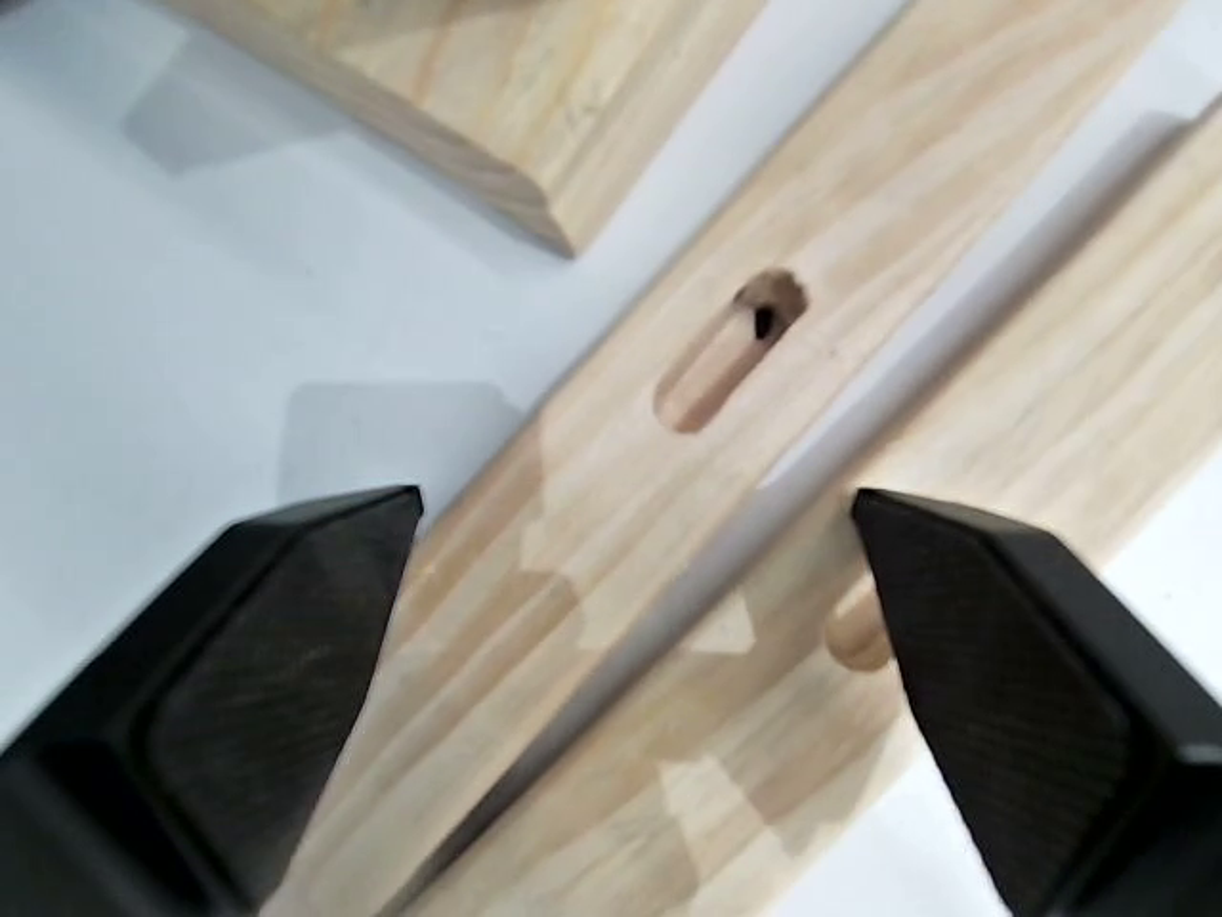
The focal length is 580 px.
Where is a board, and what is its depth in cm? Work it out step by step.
Pixel: (562, 545)
Edges: (604, 343), (758, 481)
Size in the image = sqrt((758 - 604)^2 + (481 - 343)^2) = 207 px
Real size ≈ 3.7 cm
Depth = focal length * real size / size in the image = 580 * 3.7 / 207 = 10.4 cm
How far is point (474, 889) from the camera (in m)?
0.101
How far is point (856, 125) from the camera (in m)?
0.101
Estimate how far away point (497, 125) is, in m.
0.086
